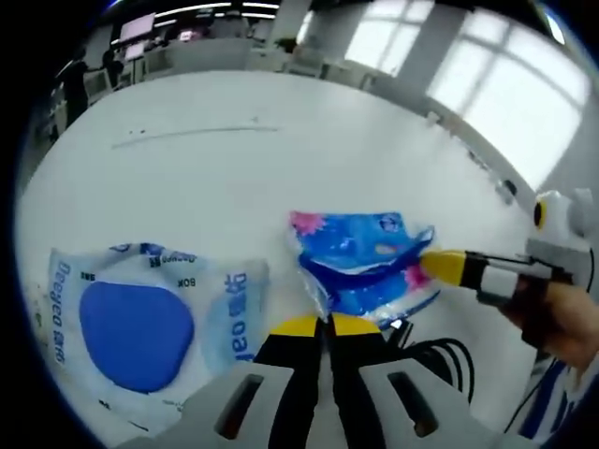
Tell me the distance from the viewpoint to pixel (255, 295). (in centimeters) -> 11.4 cm
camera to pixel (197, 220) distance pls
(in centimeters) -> 14.7 cm
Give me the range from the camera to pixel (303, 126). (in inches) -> 12.1 in
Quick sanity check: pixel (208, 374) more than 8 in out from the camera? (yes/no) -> No
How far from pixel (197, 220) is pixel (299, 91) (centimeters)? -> 51.5 cm
